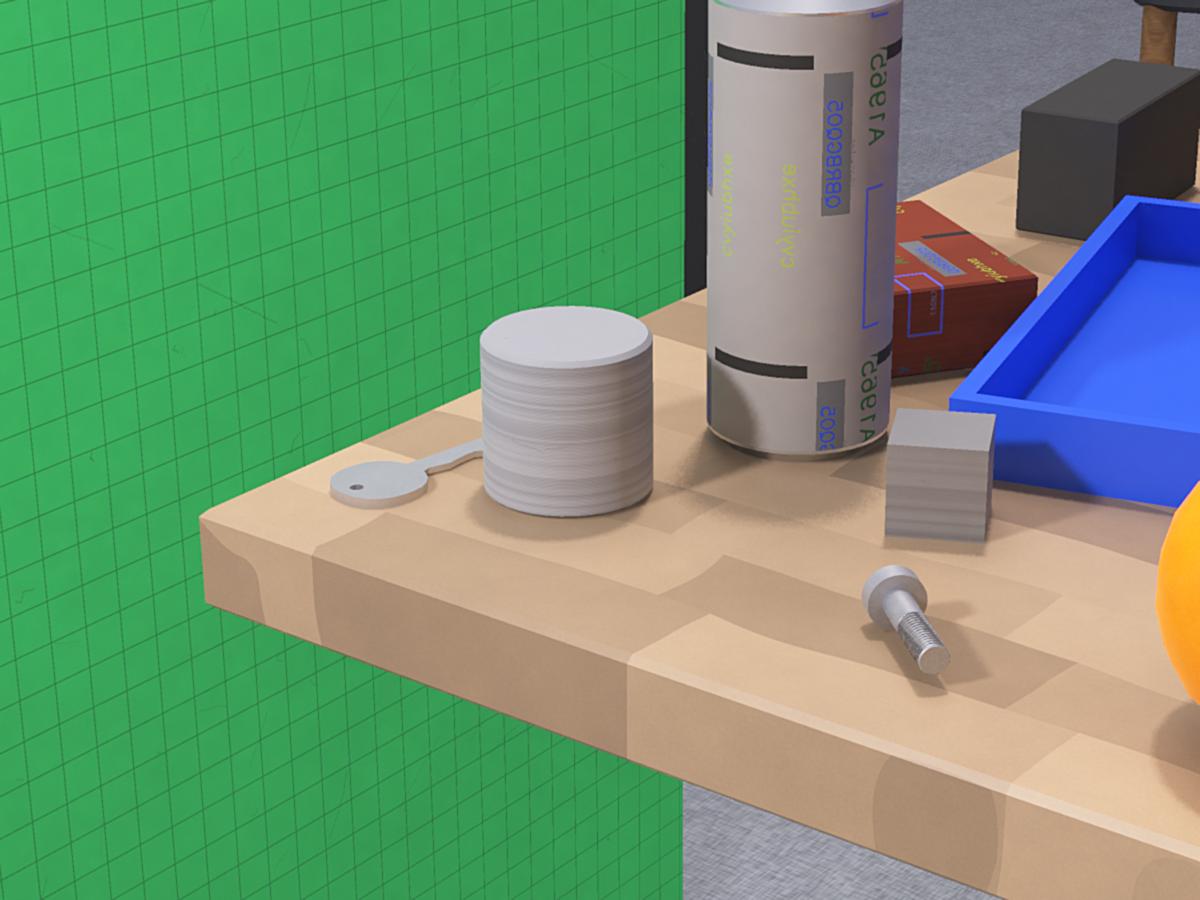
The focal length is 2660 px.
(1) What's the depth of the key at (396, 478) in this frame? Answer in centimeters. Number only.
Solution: 74.0
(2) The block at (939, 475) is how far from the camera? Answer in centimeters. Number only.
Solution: 69.8
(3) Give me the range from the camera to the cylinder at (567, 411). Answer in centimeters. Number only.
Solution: 70.7
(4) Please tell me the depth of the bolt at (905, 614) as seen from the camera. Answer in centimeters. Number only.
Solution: 63.9
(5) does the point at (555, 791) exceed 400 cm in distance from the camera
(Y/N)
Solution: N
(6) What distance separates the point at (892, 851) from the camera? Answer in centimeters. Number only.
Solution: 61.0
